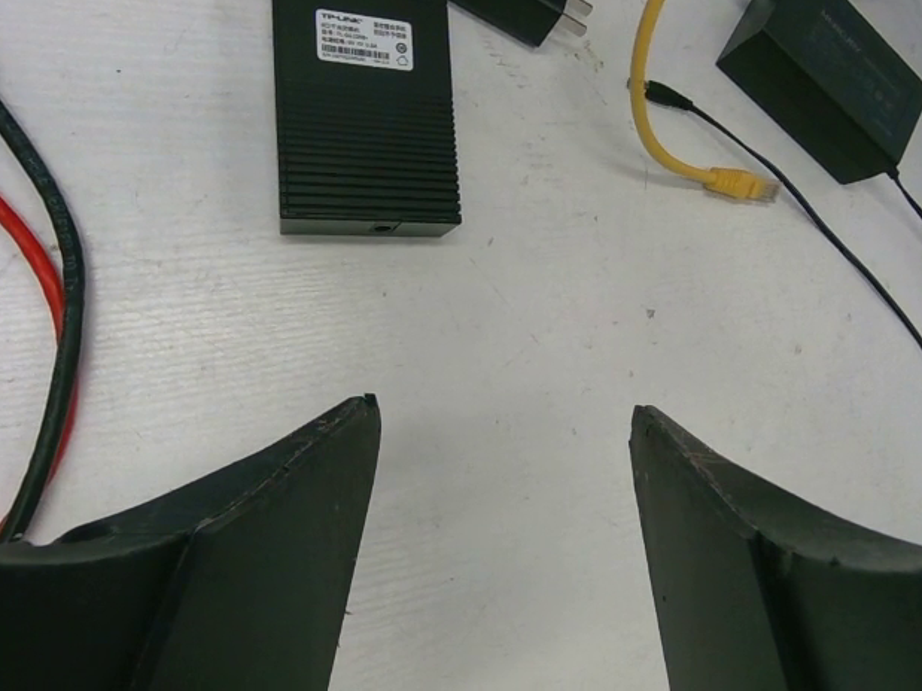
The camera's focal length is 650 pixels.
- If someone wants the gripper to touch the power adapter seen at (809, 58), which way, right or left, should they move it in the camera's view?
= right
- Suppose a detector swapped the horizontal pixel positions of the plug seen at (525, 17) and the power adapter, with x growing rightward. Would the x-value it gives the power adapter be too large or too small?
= too small
